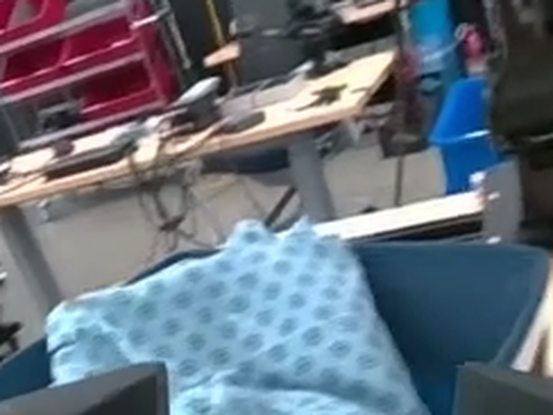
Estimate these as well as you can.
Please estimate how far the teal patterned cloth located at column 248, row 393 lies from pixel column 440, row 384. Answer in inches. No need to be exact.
5 in
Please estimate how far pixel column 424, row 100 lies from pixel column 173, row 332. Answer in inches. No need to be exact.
78 in
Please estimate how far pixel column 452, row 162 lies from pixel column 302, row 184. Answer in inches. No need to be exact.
25 in
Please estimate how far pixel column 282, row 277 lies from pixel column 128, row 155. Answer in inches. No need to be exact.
71 in
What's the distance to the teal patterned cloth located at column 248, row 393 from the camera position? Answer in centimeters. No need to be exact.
28 cm
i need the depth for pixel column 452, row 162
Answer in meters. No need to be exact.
1.70 m
